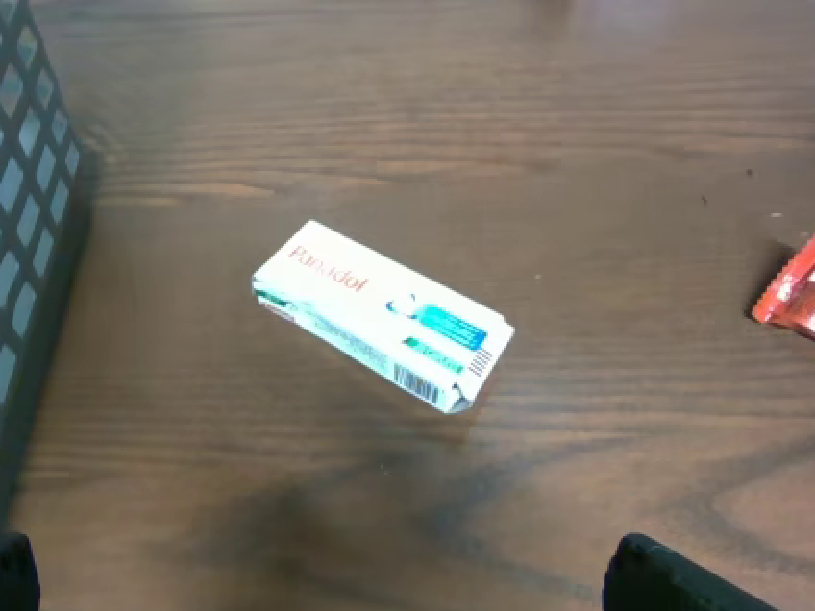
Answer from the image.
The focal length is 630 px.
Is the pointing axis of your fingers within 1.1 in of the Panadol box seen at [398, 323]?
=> No
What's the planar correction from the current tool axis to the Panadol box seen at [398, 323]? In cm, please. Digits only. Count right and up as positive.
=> (3.7, -5.2)
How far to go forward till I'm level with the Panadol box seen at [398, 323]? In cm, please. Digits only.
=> 20.8
